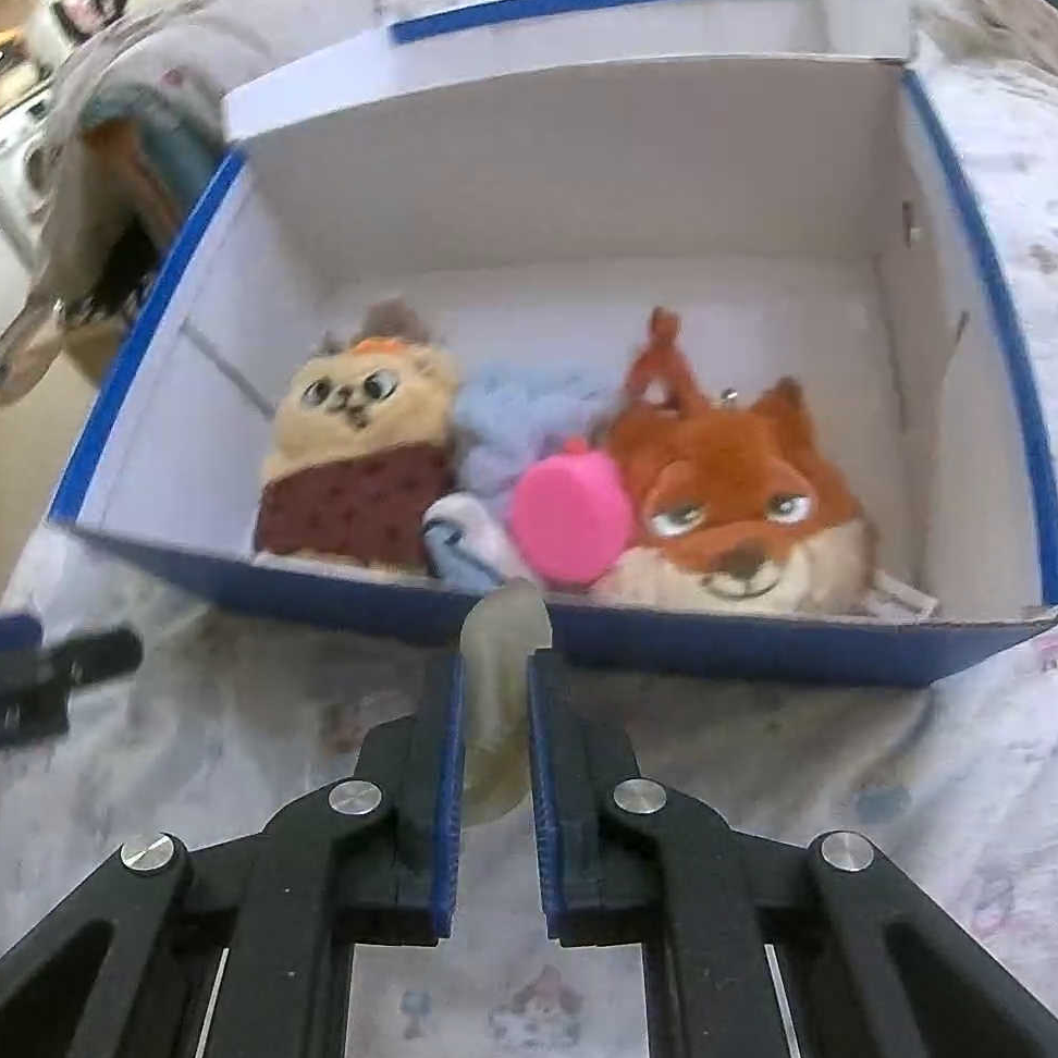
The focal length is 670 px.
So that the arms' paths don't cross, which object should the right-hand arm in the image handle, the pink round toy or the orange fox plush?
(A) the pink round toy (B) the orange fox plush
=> B
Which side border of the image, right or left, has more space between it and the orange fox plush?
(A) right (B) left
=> B
